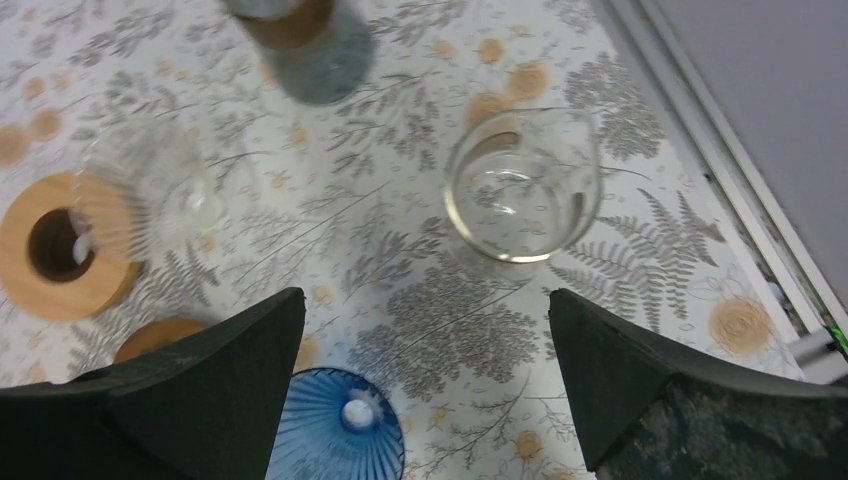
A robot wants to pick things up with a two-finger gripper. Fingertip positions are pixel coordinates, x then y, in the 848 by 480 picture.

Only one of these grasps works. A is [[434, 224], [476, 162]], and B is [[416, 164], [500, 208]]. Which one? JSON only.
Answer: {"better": "B", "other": "finger_hits_object"}

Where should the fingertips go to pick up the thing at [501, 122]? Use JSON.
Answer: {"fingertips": [[437, 232], [482, 210]]}

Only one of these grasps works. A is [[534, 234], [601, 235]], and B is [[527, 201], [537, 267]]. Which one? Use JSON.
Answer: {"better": "A", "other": "slips"}

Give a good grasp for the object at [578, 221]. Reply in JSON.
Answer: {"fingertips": [[549, 218], [596, 236]]}

